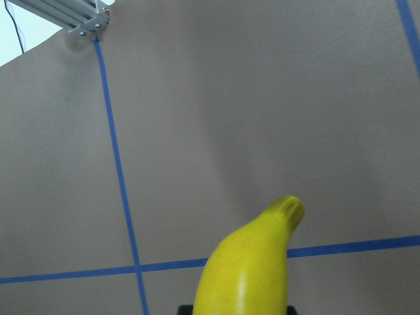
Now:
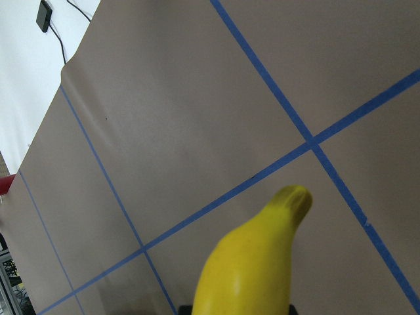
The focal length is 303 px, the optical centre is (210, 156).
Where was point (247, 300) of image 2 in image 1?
moved
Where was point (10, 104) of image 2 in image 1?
out of view
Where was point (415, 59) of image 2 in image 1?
hidden
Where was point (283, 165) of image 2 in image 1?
[174, 269]
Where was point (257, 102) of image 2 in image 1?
[167, 209]
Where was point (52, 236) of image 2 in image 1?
out of view
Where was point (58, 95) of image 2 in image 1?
out of view
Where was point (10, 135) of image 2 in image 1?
out of view
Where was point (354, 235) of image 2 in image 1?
out of view
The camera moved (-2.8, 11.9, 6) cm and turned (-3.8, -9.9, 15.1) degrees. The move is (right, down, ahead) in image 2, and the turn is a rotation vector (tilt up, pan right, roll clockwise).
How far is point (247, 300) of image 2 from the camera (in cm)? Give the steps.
Same point in image 1: it moved, so can't triangulate
Depth ≈ 11.4 cm
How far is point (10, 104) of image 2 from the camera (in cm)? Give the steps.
Same point in image 1: out of view, so can't triangulate
Depth ≈ 111.9 cm
